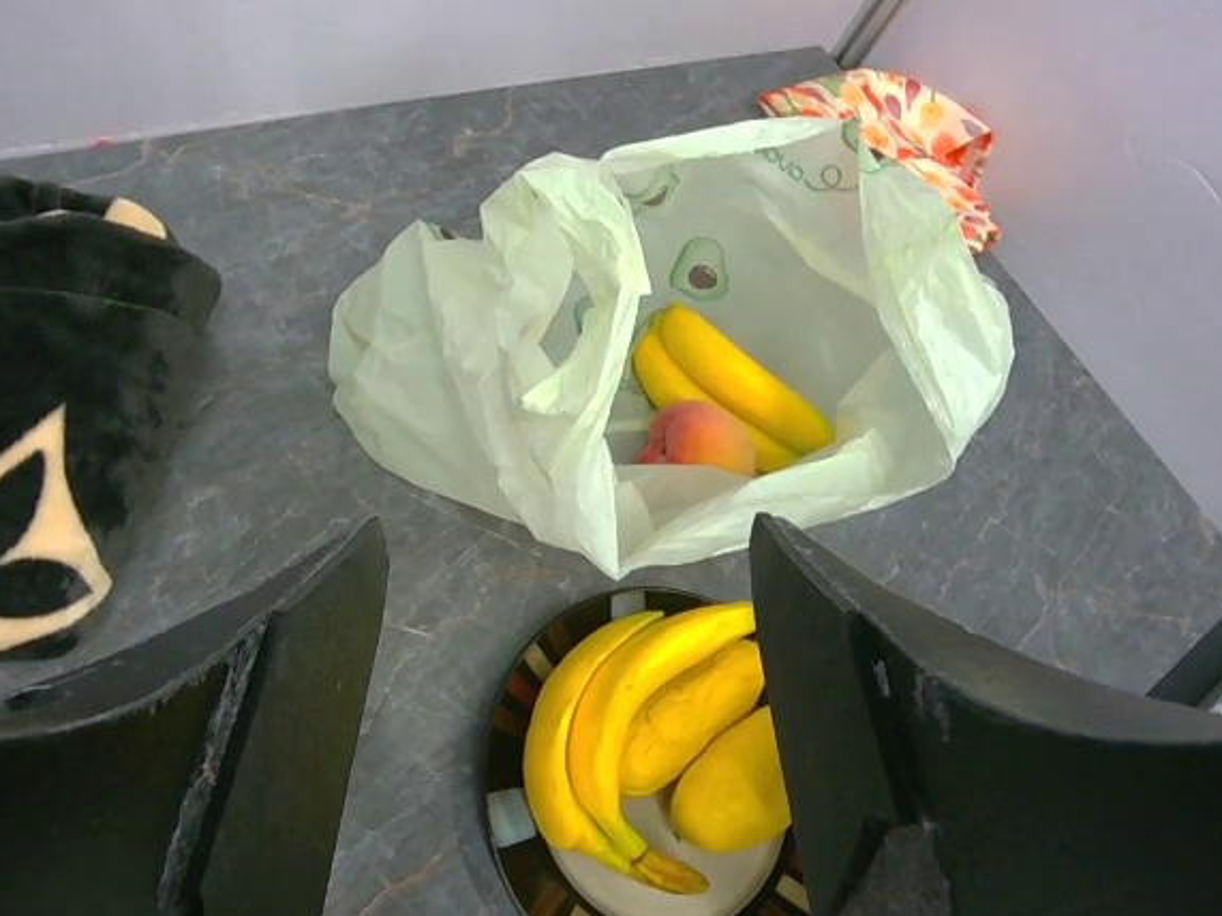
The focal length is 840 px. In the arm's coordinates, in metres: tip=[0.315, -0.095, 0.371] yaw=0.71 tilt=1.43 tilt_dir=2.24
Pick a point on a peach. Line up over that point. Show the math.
Peach: at (694, 433)
Spot straight below the gripper: (382, 801)
Offset right in the picture ≈ 0.167 m
Offset up in the picture ≈ 0.217 m
Picture right, in the arm's axes = (cos(yaw), sin(yaw)) = (cos(0.71), sin(0.71)) = (0.758, 0.652)
Picture up, in the arm's axes = (-sin(yaw), cos(yaw)) = (-0.652, 0.758)
Move = offset right × picture right + offset up × picture up = 0.167 × (0.758, 0.652) + 0.217 × (-0.652, 0.758) = (-0.015, 0.273) m
Goal = tip + move = (0.315, -0.095) + (-0.015, 0.273) = (0.300, 0.178) m
Distance to move = √((-0.015)² + 0.273²) = 0.273 m
Lined up before moving (within 0.02 m)? 0.273 ≥ 0.02, so no
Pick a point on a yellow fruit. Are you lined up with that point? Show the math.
Yellow fruit: at (730, 803)
Spot straight below the gripper: (382, 801)
Offset right in the picture ≈ 0.177 m
Offset up in the picture ≈ -0.002 m
Picture right, in the arm's axes = (cos(yaw), sin(yaw)) = (cos(0.71), sin(0.71)) = (0.758, 0.652)
Picture up, in the arm's axes = (-sin(yaw), cos(yaw)) = (-0.652, 0.758)
Move = offset right × picture right + offset up × picture up = 0.177 × (0.758, 0.652) + (-0.002) × (-0.652, 0.758) = (0.135, 0.114) m
Goal = tip + move = (0.315, -0.095) + (0.135, 0.114) = (0.450, 0.019) m
Distance to move = √(0.135² + 0.114²) = 0.177 m
Lined up (within 0.02 m)? 0.177 ≥ 0.02, so no
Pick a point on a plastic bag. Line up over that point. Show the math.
Plastic bag: at (480, 354)
Spot straight below the gripper: (382, 801)
Offset right in the picture ≈ 0.006 m
Offset up in the picture ≈ 0.152 m
Picture right, in the arm's axes = (cos(yaw), sin(yaw)) = (cos(0.71), sin(0.71)) = (0.758, 0.652)
Picture up, in the arm's axes = (-sin(yaw), cos(yaw)) = (-0.652, 0.758)
Move = offset right × picture right + offset up × picture up = 0.006 × (0.758, 0.652) + 0.152 × (-0.652, 0.758) = (-0.095, 0.119) m
Goal = tip + move = (0.315, -0.095) + (-0.095, 0.119) = (0.220, 0.024) m
Distance to move = √((-0.095)² + 0.119²) = 0.152 m
Lined up before moving (within 0.02 m)? 0.152 ≥ 0.02, so no
